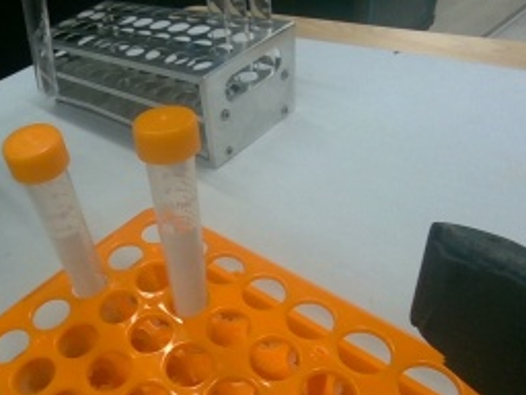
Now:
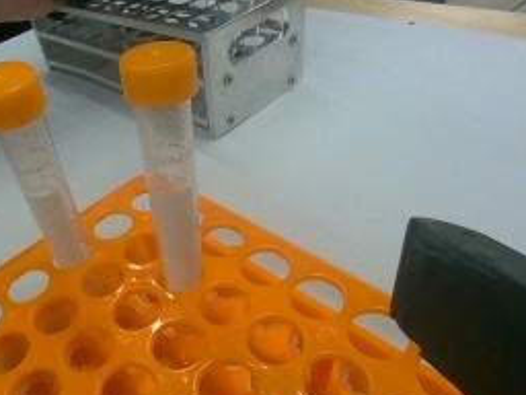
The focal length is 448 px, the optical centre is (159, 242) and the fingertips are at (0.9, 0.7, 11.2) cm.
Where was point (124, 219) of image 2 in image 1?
[135, 250]
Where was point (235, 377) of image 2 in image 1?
[240, 393]
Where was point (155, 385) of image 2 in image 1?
out of view
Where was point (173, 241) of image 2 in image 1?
[181, 273]
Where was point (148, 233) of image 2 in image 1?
[158, 263]
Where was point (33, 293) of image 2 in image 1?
[56, 320]
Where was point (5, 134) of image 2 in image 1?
[34, 187]
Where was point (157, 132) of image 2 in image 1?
[165, 180]
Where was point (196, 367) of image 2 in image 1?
[205, 384]
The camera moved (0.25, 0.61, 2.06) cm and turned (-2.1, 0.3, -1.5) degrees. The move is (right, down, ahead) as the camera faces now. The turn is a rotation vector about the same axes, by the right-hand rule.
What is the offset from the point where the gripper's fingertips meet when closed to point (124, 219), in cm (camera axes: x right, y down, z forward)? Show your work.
In image 1: (135, 250)
Lens distortion: small, but the point shifts too little to triangulate reliably
Depth by eye: about 22.7 cm
Right of the camera = (x - centre x) * depth / focal length = (124 - 159) * 22.7 / 448 = -1.8 cm
Down from the camera = (y - centre y) * depth / focal length = (219 - 242) * 22.7 / 448 = -1.2 cm
From the fingertips = (right, down, depth) - fingertips = (-1.8, -1.2, 22.7) - (0.9, 0.7, 11.2) = (-2.7, -1.9, 11.5) cm
Between the fingers? no
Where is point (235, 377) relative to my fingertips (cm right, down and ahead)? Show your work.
In image 1: (240, 393)
Lens distortion: small
With the camera's turn undone = (240, 393) rotated by (2.1, -0.3, 1.5) degrees = (233, 377)
Disparity in x = 233 - 235 = -2 px, too small to triangulate
Depth by eye: about 14.4 cm
Right of the camera = (x - centre x) * depth / focal length = (235 - 159) * 14.4 / 448 = 2.4 cm
Down from the camera = (y - centre y) * depth / focal length = (377 - 242) * 14.4 / 448 = 4.3 cm
From the fingertips = (right, down, depth) - fingertips = (2.4, 4.3, 14.4) - (0.9, 0.7, 11.2) = (1.5, 3.6, 3.2) cm
Between the fingers? no
